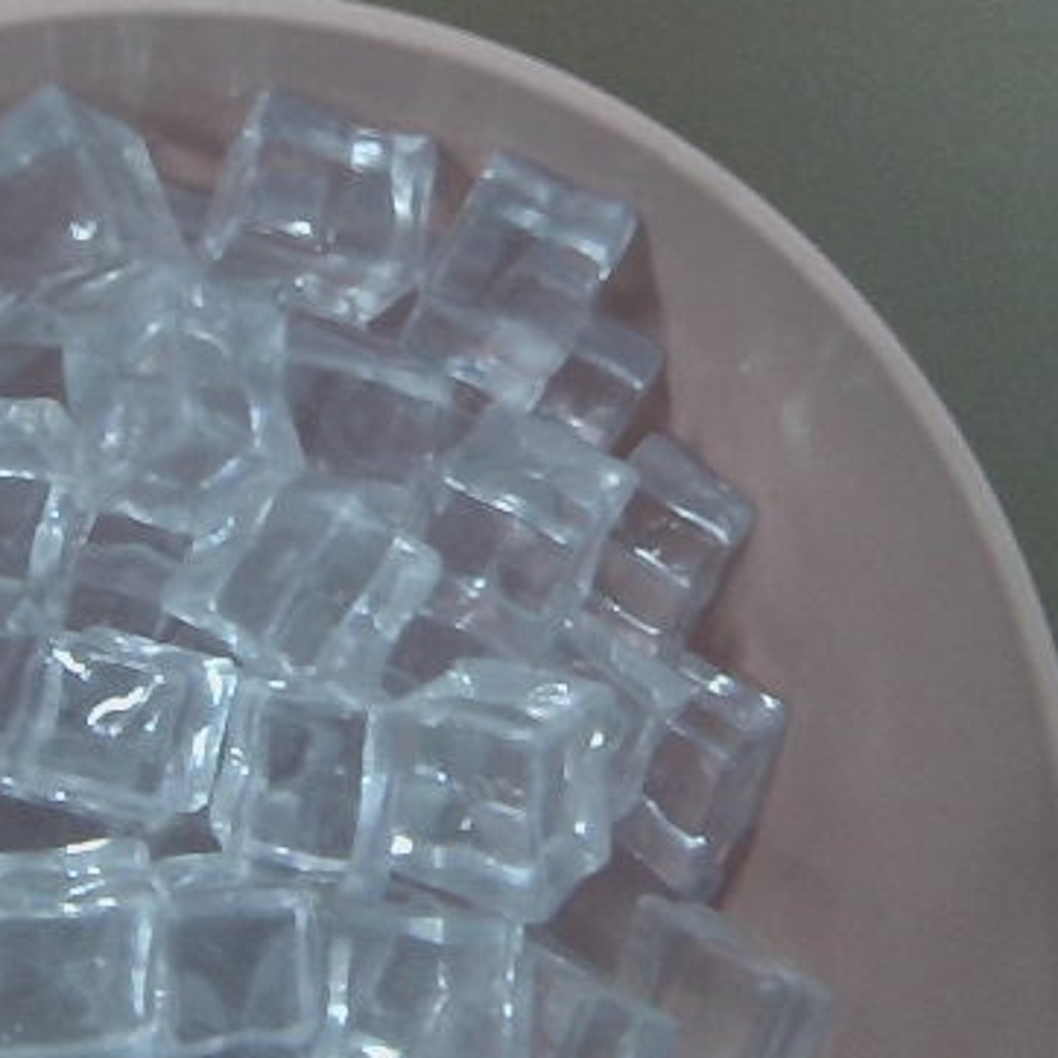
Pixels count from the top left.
For the ice at <322, 194>, the width is 26 millimeters.
